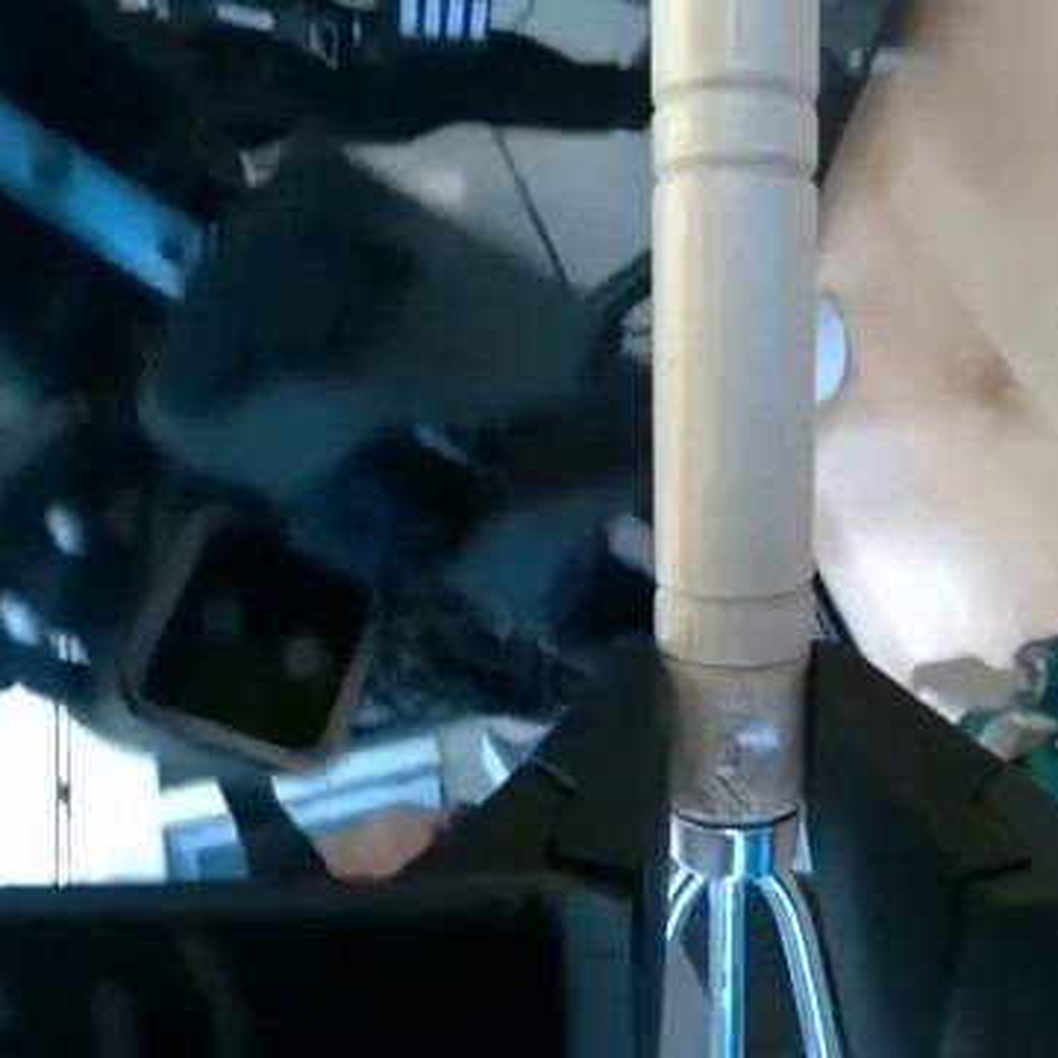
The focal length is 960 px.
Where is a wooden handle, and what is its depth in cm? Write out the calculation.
Pixel: (730, 715)
Edges: (656, 411), (812, 411)
Size in the image = 812 - 656 = 156 px
Physical size ≈ 1.4 cm
Distance = focal length * physical size / size in the image = 960 * 1.4 / 156 = 8.6 cm
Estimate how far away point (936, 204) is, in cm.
51.3
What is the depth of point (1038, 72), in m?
0.437
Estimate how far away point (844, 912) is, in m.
0.085
